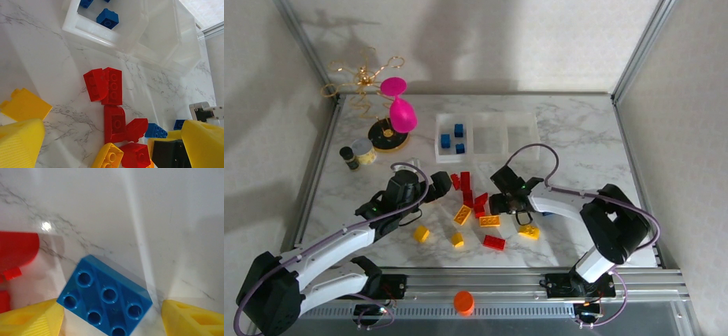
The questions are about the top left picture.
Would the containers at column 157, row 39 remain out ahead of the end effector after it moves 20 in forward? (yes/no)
No
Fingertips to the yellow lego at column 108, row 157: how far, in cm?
Estimated at 13.7 cm.
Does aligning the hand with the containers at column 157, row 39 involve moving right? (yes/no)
Yes
